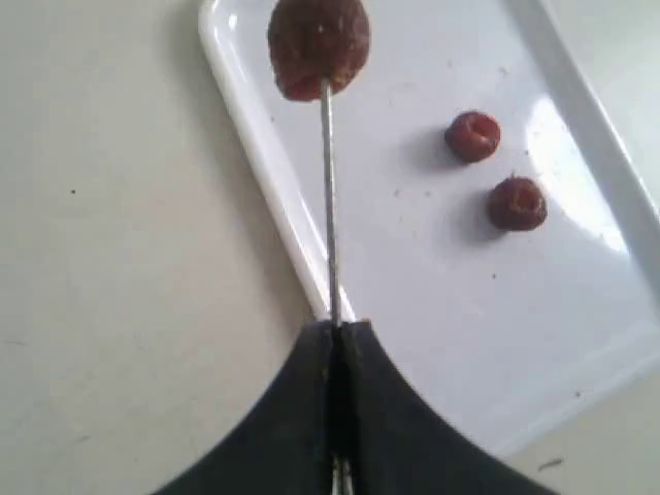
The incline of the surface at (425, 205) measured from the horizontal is 1 degree.
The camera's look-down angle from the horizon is 72 degrees.
